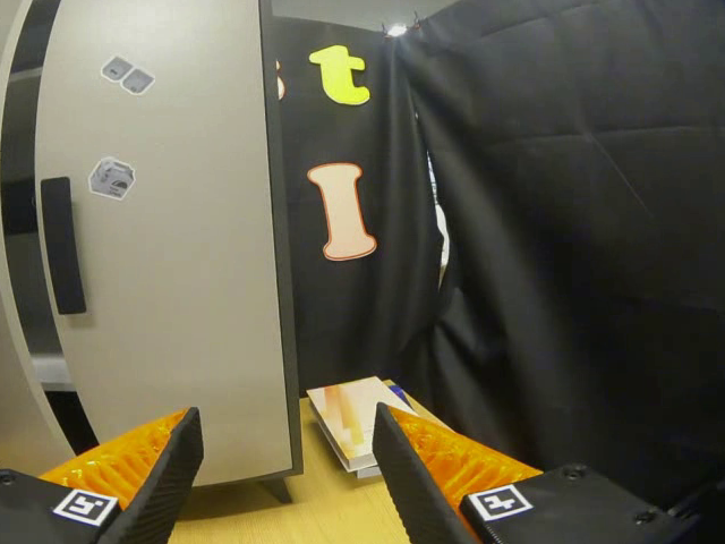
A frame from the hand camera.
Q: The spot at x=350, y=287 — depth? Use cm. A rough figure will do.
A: About 104 cm.
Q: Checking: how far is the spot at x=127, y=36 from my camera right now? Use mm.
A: About 231 mm.
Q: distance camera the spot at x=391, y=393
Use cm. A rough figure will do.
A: About 76 cm.
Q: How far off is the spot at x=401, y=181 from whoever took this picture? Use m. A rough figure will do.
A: About 1.10 m.
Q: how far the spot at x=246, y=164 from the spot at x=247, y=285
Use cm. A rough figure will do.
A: About 14 cm.
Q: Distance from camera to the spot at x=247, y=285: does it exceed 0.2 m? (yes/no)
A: Yes.
